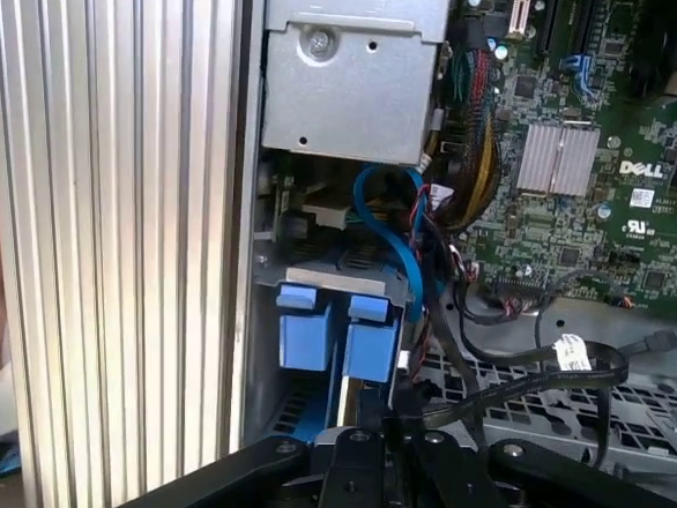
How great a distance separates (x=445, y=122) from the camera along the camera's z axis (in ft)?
0.988

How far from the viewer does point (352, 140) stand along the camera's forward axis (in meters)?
0.175

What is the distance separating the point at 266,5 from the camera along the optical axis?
0.551ft

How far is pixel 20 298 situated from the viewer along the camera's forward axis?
426mm

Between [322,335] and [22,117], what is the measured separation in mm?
343

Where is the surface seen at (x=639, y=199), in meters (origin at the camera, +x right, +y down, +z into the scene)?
(0.196, -0.036, 0.291)

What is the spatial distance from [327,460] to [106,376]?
0.387 m

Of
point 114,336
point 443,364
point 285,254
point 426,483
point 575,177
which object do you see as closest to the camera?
point 426,483

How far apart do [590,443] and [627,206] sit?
0.153 m

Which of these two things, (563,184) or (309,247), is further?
(563,184)

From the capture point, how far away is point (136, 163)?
37.4cm

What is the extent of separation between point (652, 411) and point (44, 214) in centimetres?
49.6

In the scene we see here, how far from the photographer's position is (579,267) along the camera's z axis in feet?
1.011

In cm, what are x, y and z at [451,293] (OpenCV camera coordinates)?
(8.3, 2.9, 33.3)

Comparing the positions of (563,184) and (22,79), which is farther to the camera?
(22,79)

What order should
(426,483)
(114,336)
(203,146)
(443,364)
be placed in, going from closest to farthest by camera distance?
(426,483) → (443,364) → (203,146) → (114,336)

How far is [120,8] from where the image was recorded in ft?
1.137

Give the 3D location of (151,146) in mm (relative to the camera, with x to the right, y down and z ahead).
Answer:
(-148, -86, 367)

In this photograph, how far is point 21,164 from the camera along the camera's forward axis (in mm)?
392

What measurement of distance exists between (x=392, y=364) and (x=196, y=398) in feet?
0.888

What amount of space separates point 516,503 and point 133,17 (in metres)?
0.392

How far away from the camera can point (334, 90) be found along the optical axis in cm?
17.3

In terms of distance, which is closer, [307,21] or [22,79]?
[307,21]
